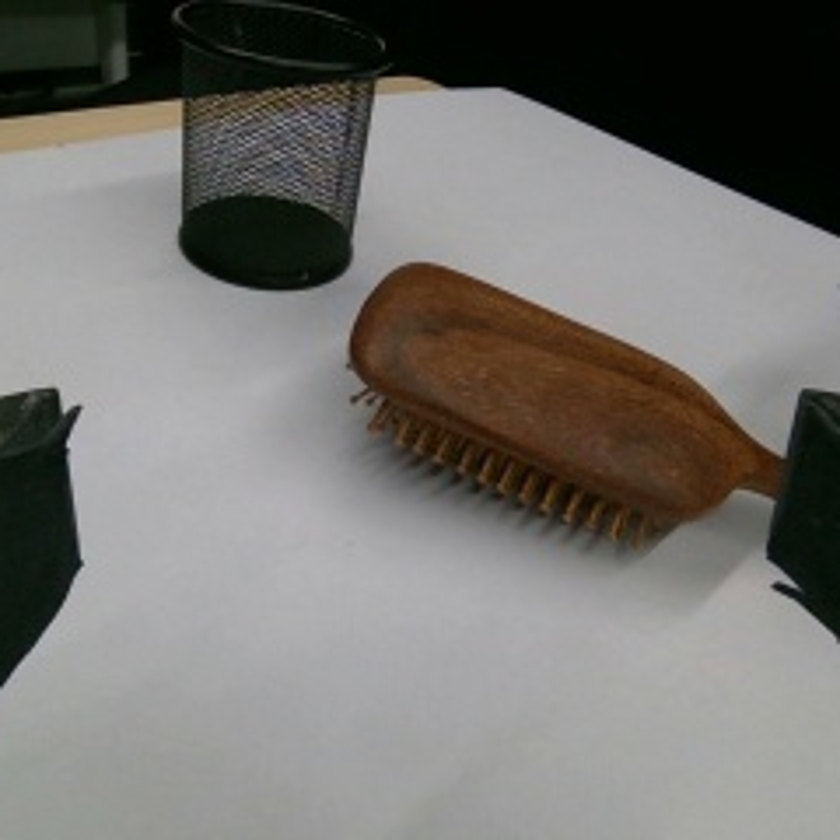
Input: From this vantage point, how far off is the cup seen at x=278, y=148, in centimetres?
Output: The camera is 30.3 centimetres from the cup seen at x=278, y=148.
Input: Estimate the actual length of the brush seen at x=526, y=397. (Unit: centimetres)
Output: Looks like 13.0 centimetres.
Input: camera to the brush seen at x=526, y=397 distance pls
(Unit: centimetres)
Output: 23.7 centimetres.
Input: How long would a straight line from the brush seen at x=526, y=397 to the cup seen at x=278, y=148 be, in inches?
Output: Straight line: 5.8 inches.
